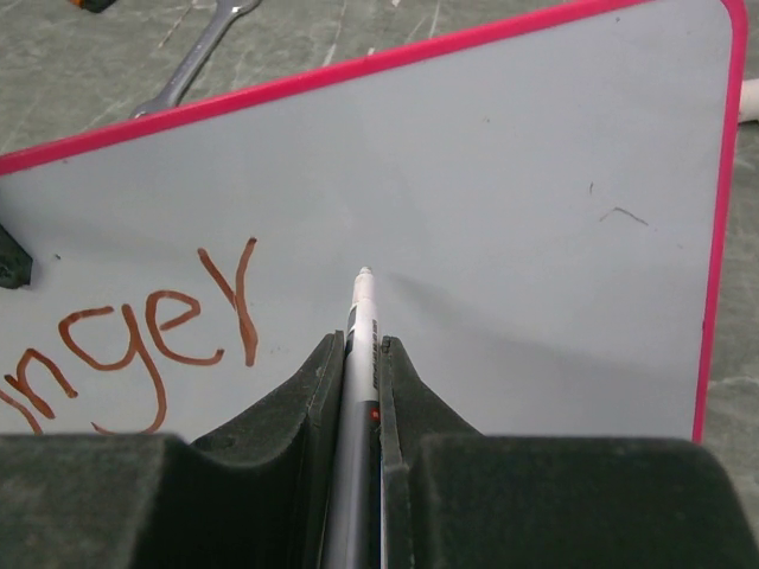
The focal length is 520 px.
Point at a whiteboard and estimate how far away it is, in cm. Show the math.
Location: (493, 160)
Edge pixels: (2, 223), (721, 218)
Apparent span = sqrt((721 - 2)^2 + (223 - 218)^2) = 719 px
Real span: about 28.2 cm
Depth = focal length * real span / apparent span = 520 * 28.2 / 719 = 20.4 cm
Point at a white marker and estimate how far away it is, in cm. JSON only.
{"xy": [354, 498], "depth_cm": 9.1}
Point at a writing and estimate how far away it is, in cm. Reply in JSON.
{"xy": [138, 356], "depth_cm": 21.0}
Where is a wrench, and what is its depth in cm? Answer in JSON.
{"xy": [208, 42], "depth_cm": 54.1}
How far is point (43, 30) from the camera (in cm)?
57.4
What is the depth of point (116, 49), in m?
0.55
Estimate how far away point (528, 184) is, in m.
0.20
